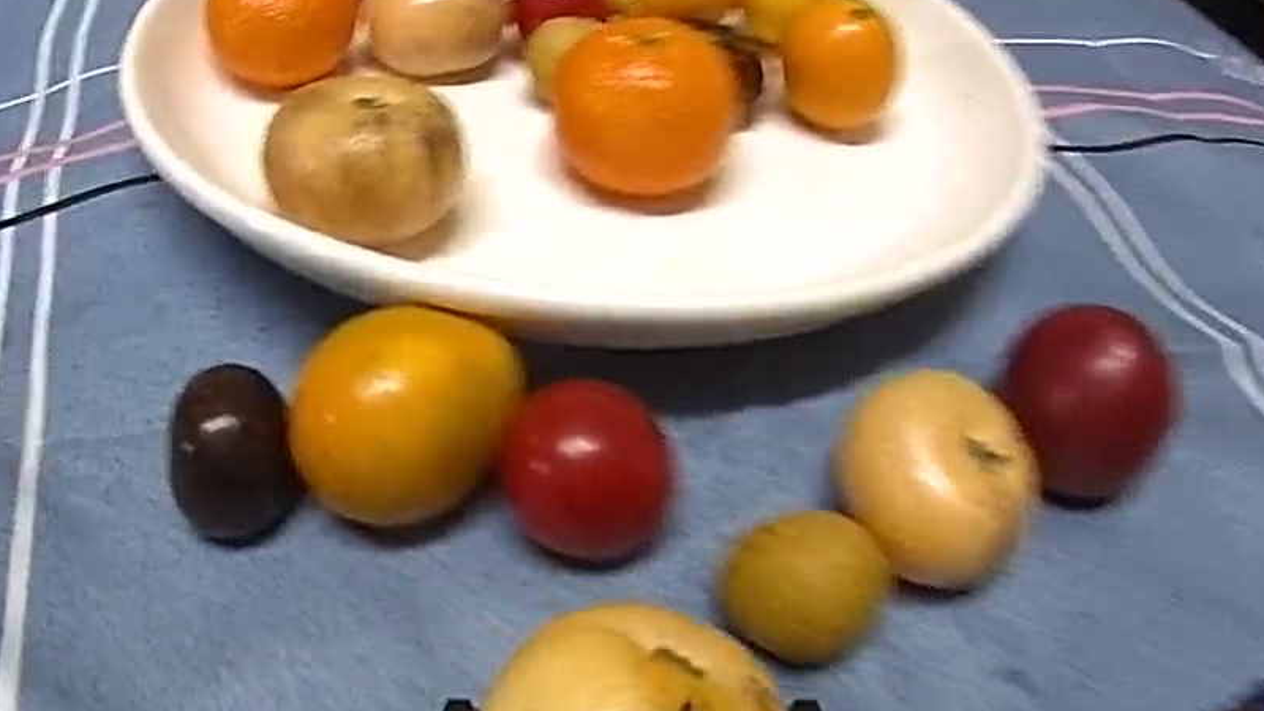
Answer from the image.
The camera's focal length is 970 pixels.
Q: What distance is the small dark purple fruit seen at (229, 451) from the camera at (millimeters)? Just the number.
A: 157
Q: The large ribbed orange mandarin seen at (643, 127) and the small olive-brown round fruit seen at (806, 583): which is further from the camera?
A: large ribbed orange mandarin
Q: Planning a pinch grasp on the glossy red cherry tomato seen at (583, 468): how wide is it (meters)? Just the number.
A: 0.030
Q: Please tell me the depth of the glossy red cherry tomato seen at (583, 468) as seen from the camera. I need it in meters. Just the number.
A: 0.158
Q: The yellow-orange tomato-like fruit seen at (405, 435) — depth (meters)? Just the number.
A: 0.155
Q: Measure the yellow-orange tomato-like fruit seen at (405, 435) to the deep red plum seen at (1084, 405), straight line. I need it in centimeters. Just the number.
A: 13.1
